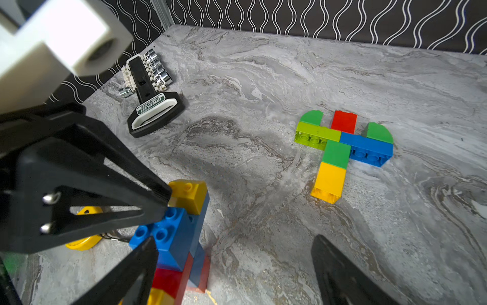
> If the yellow brick located at (330, 178) were pushed a little toward the left edge of the frame, would it get farther from the centre?
No
> In a list sorted by increasing x-coordinate, would an object exactly at the image centre come before or after the blue brick located at (371, 151)?
Before
> If the arm reached for the image centre instead of the blue brick located at (371, 151), which way would it be off from the blue brick located at (371, 151), right or left?
Left
> Suppose a toy car drives from the yellow brick located at (330, 178) straight to the photo's right side. Does it have to cross the middle of the photo?
No
